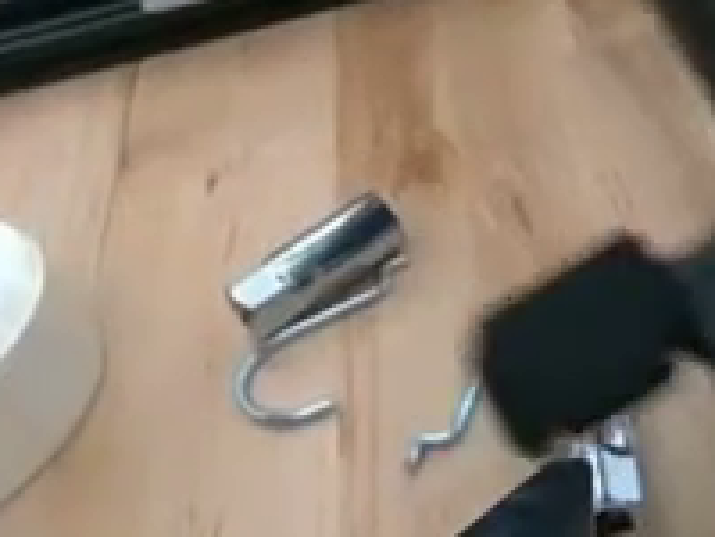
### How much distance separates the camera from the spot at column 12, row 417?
36.5 cm

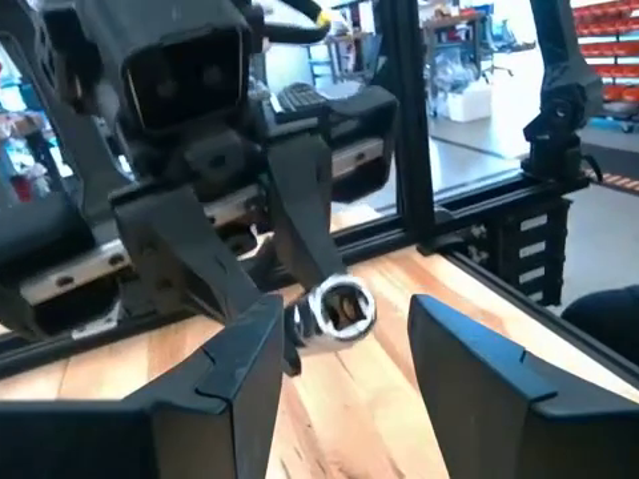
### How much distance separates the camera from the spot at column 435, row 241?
55.7 cm

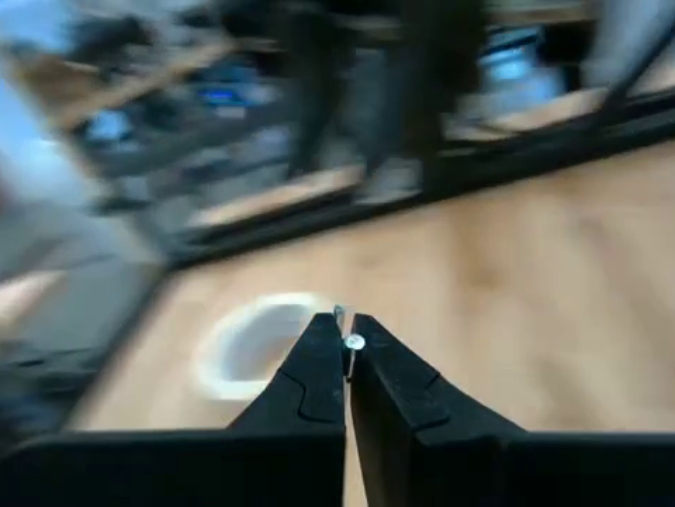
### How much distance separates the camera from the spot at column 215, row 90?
201.3 cm

